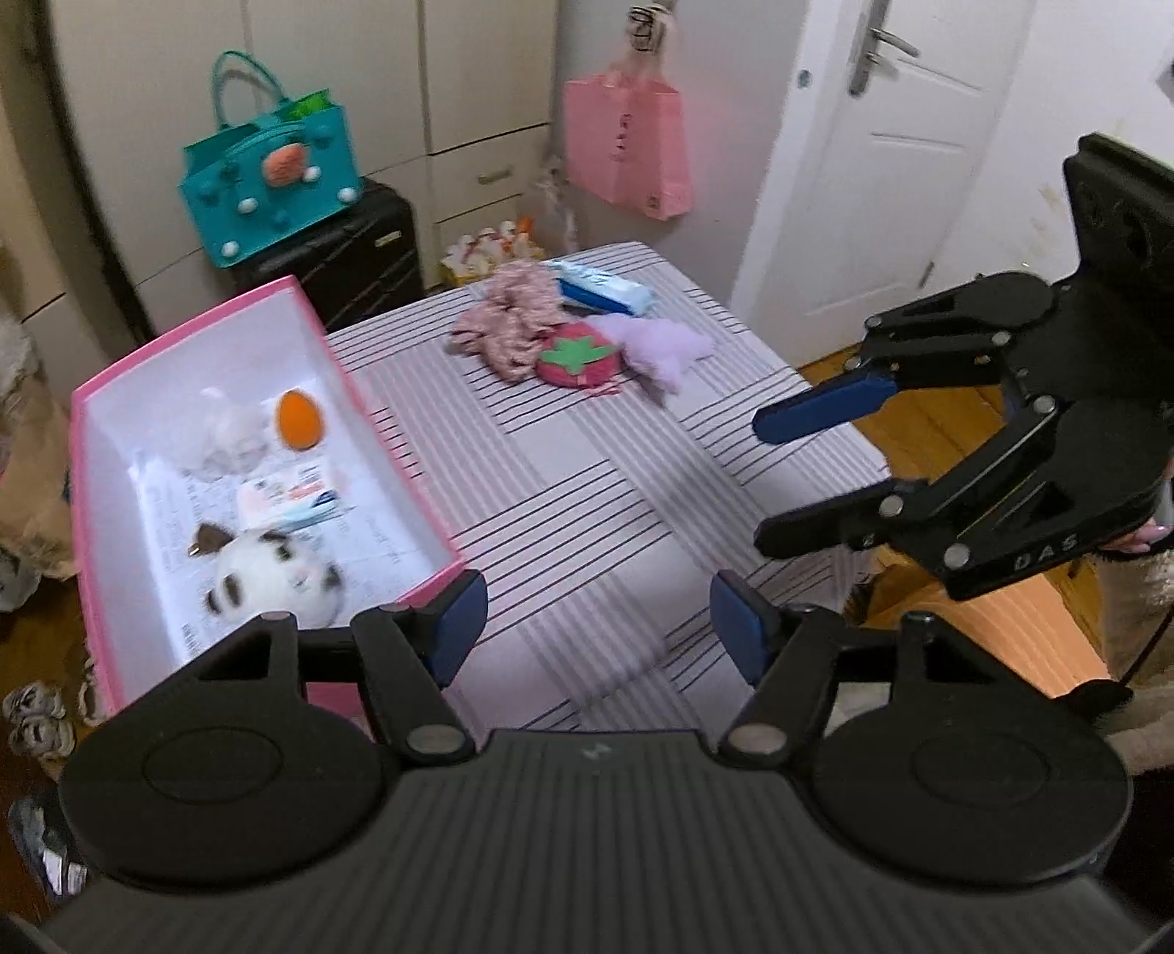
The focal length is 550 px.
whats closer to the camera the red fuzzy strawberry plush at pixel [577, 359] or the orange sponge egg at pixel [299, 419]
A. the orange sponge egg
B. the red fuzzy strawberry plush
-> A
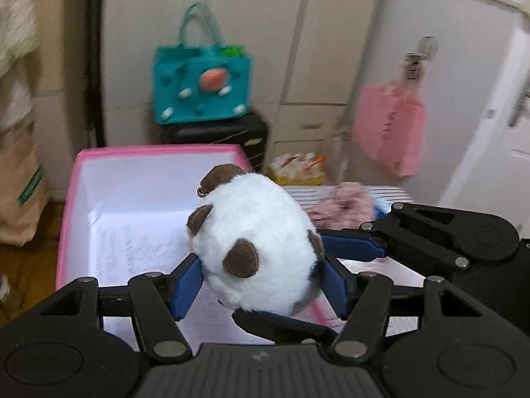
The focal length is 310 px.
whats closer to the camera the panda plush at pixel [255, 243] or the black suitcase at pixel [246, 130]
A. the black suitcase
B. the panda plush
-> B
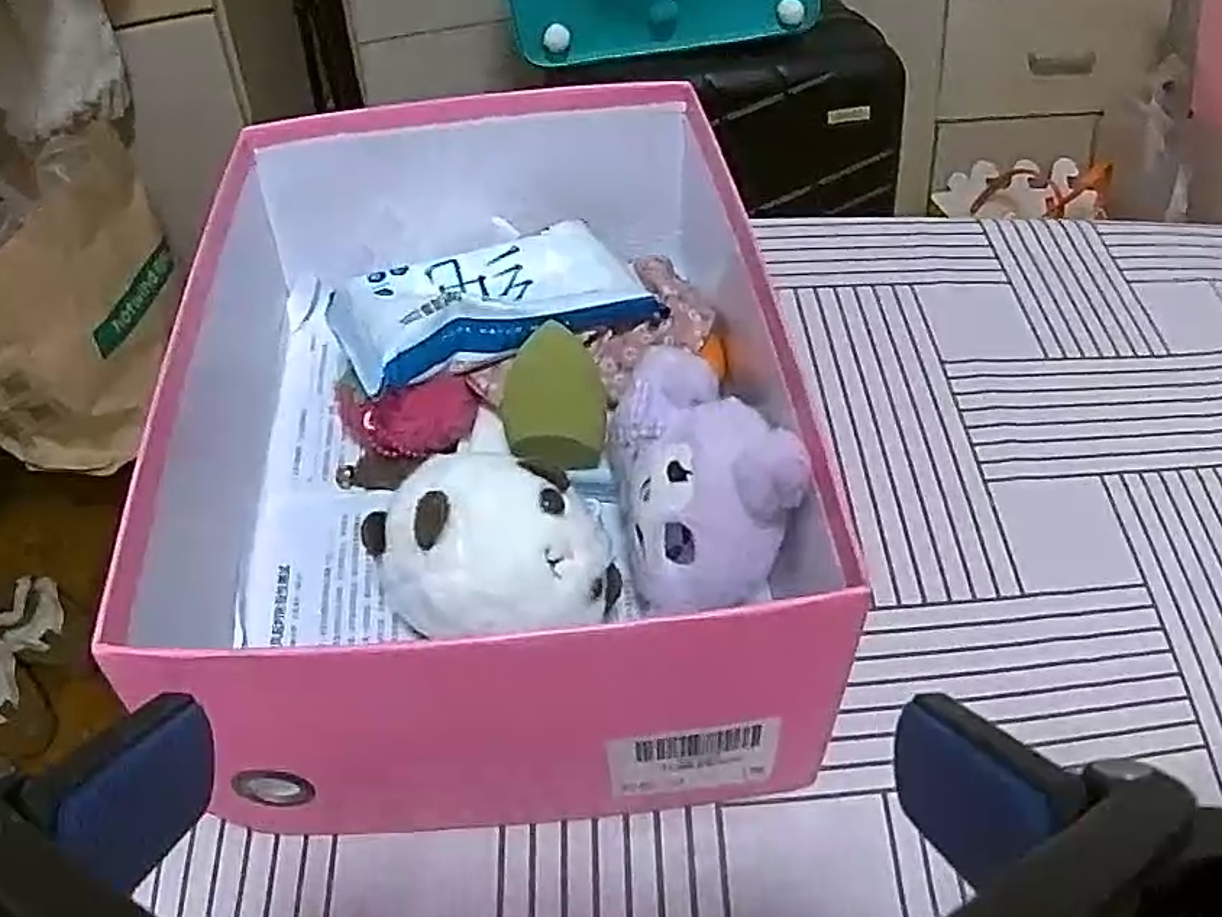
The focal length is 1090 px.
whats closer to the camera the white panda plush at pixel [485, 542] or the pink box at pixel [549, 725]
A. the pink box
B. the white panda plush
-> A
